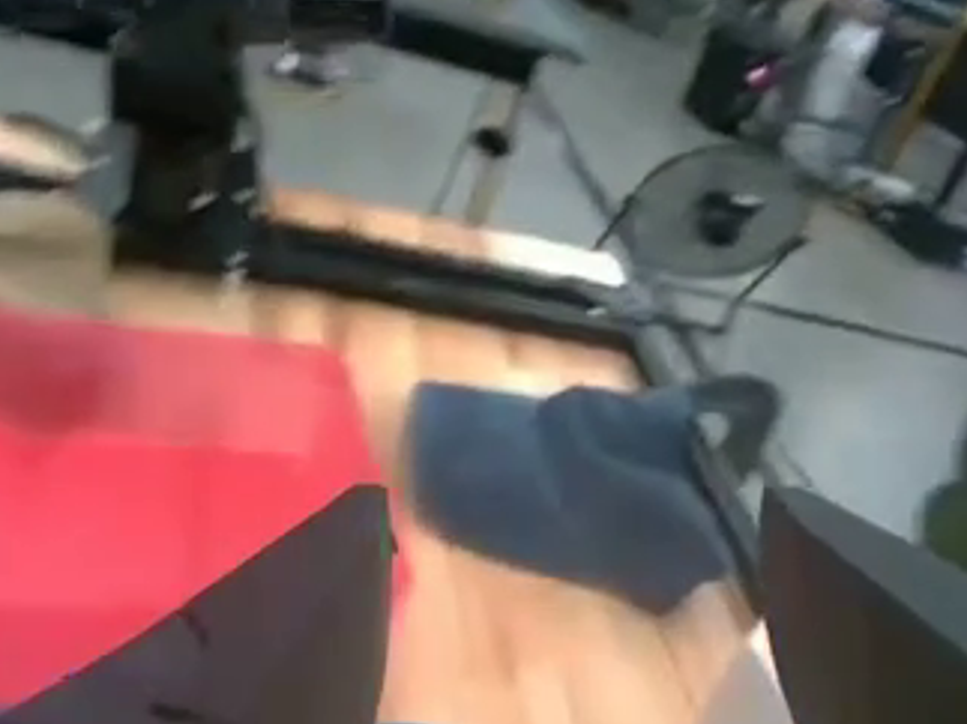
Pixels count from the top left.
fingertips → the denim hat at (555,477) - 43.6 centimeters
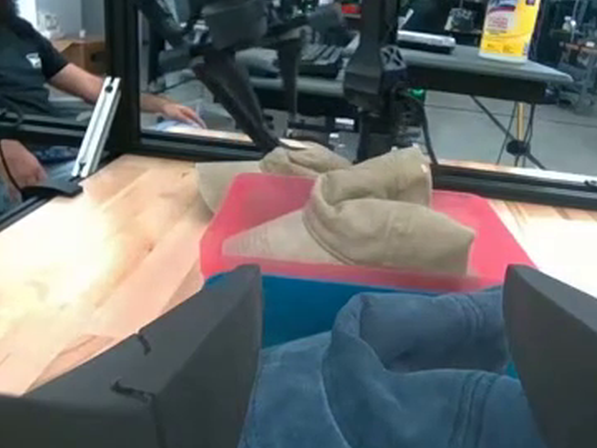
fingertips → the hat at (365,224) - 28.8 centimeters
